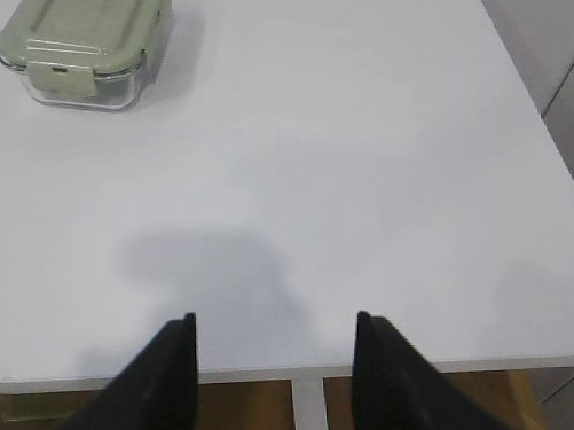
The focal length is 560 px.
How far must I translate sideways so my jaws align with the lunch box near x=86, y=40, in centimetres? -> left: 12.4
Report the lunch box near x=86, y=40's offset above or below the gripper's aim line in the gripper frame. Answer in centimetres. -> up: 3.4
